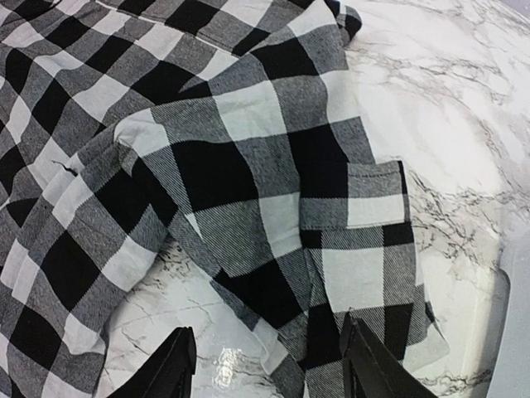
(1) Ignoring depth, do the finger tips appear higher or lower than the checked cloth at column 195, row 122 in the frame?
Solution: The finger tips are lower in the frame.
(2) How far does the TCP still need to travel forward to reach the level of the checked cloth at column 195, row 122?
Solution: The axial distance from the jaws to the checked cloth at column 195, row 122 is 0.109 m.
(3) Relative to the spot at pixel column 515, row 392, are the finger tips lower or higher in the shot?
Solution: In the shot, the finger tips appear higher than the spot at pixel column 515, row 392.
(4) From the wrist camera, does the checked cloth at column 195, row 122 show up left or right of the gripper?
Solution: Compared with the jaws, the checked cloth at column 195, row 122 is off to the left.
